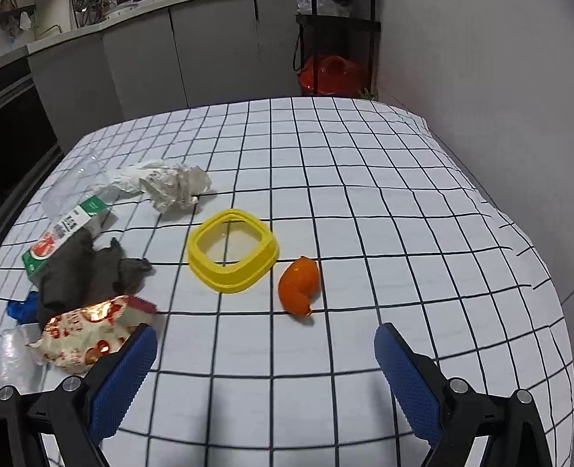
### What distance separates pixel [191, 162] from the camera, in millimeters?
Maybe 336 millimeters.

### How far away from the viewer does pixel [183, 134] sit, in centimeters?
40.4 centimeters or so.

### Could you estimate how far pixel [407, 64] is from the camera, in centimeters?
It's 53.6 centimeters away.

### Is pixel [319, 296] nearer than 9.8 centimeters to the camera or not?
Nope

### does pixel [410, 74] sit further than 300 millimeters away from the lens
Yep

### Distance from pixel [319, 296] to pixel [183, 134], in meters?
I'd say 0.353 meters.

